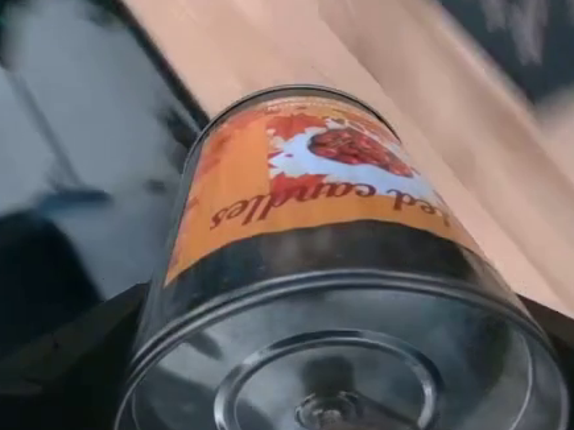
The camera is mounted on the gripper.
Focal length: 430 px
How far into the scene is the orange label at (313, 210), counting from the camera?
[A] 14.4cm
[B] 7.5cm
[B]

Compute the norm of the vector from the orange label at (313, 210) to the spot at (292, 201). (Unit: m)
0.005m

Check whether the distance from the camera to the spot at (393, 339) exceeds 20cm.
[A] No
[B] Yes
[A]

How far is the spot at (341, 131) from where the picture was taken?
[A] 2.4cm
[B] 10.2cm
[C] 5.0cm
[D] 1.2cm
[B]

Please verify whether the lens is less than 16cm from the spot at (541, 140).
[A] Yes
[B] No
[B]

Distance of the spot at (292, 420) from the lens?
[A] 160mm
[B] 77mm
[B]

